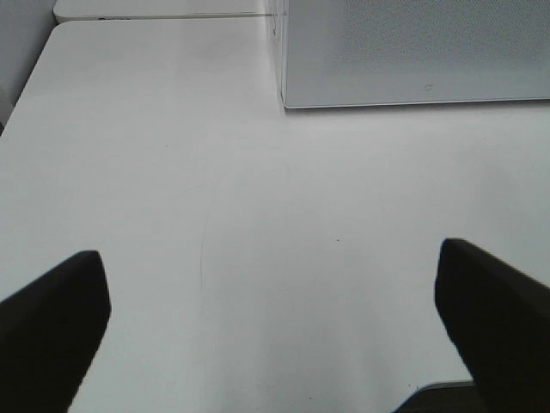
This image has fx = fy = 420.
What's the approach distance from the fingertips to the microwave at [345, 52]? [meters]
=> Approximately 0.388m.
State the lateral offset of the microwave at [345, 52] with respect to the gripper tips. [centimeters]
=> It comes to 8.4cm to the right.
